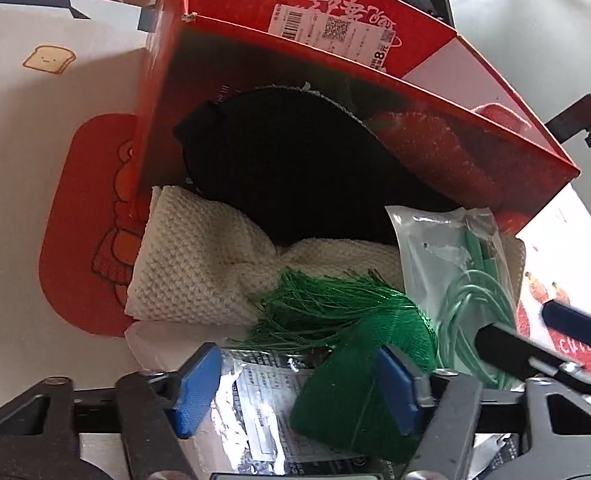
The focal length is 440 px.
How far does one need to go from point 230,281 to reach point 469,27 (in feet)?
4.350

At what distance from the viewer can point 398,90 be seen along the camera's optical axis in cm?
20.6

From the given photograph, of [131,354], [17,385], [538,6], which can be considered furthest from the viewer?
[538,6]

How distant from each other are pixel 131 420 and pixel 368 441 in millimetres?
118

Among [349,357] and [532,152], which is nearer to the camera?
[349,357]

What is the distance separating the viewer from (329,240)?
0.252 meters

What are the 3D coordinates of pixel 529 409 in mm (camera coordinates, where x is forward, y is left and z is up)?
(77, -49, -35)

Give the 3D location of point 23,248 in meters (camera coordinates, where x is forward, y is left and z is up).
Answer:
(0.202, 0.146, -0.004)

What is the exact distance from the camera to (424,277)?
234mm

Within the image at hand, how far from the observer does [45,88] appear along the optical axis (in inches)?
11.15

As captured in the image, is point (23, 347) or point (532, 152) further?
point (532, 152)

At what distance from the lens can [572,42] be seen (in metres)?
0.960

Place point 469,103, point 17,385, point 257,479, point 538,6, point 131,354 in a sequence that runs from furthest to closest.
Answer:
1. point 538,6
2. point 469,103
3. point 131,354
4. point 17,385
5. point 257,479

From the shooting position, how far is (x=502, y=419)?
0.087 meters

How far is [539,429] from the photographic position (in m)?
0.068

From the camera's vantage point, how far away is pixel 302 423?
0.578 feet

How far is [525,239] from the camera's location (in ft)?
1.507

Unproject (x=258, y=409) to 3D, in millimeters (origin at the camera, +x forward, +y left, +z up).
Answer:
(181, 16, -74)

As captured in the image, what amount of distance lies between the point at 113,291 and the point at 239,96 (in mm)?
119

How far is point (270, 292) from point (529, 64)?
1232mm

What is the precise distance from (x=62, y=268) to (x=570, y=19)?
52.45 inches

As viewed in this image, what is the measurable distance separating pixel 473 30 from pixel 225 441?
1380mm

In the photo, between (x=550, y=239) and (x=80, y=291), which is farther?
(x=550, y=239)
